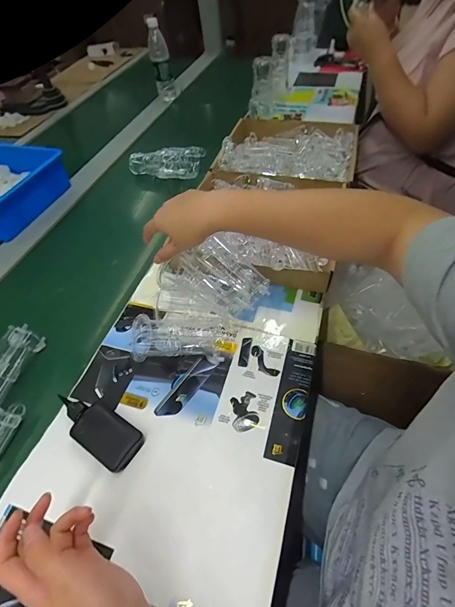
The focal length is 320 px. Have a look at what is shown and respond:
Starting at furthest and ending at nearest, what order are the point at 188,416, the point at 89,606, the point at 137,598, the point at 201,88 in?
the point at 201,88 > the point at 188,416 > the point at 137,598 > the point at 89,606

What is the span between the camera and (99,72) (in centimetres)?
155.8

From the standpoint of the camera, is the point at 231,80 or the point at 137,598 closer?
the point at 137,598

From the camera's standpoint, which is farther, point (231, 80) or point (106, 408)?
point (231, 80)

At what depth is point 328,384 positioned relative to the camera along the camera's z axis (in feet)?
2.08

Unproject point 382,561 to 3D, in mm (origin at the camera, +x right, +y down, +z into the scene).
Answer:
(129, 215, 264)

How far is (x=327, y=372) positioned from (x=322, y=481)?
199 mm

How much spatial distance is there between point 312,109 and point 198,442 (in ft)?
3.62

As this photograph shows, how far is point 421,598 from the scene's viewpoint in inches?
9.04

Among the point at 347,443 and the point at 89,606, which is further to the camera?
the point at 347,443

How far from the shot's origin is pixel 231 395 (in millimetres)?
455

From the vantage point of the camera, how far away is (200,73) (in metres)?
1.50

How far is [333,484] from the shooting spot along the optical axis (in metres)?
0.50

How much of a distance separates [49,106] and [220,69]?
0.82m

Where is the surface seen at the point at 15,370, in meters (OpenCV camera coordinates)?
(-0.332, 0.105, 0.496)

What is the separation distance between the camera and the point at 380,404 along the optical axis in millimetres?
600

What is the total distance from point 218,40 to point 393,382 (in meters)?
1.71

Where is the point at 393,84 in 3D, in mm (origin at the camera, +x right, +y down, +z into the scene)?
(368, -487, 703)

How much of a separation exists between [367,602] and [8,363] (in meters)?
0.54

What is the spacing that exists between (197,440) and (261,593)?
0.17 meters

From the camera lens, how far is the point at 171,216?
0.39 meters

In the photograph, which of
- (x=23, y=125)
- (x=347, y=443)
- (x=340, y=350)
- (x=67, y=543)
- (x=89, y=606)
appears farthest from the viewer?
(x=23, y=125)

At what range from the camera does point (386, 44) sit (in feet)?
2.25
